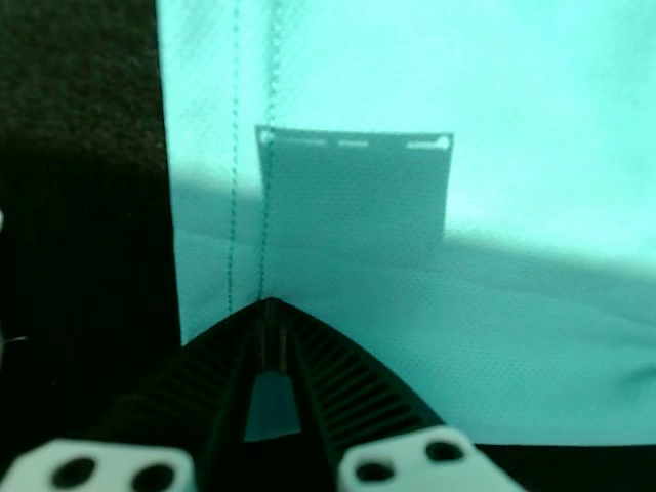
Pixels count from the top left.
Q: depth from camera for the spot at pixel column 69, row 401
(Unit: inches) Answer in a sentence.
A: The spot at pixel column 69, row 401 appears at a camera distance of 5.5 in.
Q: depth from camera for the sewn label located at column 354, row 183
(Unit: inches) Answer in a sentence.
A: The sewn label located at column 354, row 183 appears at a camera distance of 4.7 in.
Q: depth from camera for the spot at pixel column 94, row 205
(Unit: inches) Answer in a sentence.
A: The spot at pixel column 94, row 205 appears at a camera distance of 4.5 in.
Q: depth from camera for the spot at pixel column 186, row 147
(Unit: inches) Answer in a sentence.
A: The spot at pixel column 186, row 147 appears at a camera distance of 4.4 in.
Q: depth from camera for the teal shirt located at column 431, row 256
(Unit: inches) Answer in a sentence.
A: The teal shirt located at column 431, row 256 appears at a camera distance of 5.0 in.
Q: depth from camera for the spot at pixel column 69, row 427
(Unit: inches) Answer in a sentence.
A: The spot at pixel column 69, row 427 appears at a camera distance of 5.7 in.
